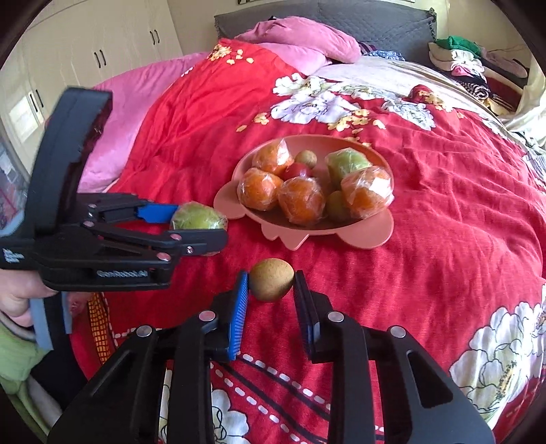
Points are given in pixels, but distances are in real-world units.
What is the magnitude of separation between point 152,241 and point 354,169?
159 millimetres

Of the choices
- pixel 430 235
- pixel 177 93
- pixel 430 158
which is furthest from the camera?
pixel 177 93

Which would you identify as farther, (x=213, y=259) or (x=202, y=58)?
(x=202, y=58)

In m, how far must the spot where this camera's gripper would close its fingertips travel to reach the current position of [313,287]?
0.030

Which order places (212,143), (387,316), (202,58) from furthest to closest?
(202,58) > (212,143) > (387,316)

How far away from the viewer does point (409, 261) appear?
0.126m

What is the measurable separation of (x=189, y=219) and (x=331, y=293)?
122 mm

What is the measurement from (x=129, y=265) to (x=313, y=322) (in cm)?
8.9

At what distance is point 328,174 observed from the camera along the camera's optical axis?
0.201 meters

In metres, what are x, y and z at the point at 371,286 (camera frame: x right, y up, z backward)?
(0.068, -0.041, -0.125)

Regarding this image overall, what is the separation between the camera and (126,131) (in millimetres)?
293

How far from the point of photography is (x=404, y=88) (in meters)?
0.447

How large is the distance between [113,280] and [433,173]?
0.283 metres

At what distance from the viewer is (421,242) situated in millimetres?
130

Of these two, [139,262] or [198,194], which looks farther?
[198,194]

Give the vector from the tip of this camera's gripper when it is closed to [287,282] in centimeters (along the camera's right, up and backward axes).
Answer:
(0.8, 0.5, 1.8)

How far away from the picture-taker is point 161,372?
5.4 centimetres

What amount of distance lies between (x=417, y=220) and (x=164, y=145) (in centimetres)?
38.6

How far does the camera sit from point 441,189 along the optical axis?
0.516 ft

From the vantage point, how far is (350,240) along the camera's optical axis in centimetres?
14.1

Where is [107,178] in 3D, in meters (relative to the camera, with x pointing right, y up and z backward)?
(-0.320, 0.090, -0.311)

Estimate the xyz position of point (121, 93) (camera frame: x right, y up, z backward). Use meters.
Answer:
(-0.332, 0.293, -0.309)

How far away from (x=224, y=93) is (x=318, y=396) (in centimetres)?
46.4

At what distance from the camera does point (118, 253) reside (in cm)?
8.8

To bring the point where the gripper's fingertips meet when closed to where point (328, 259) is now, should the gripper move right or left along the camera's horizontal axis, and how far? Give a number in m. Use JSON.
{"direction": "right", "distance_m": 0.041}

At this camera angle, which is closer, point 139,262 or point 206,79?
point 139,262

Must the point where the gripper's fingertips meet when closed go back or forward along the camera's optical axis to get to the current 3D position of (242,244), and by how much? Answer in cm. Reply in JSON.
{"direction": "forward", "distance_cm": 4.2}
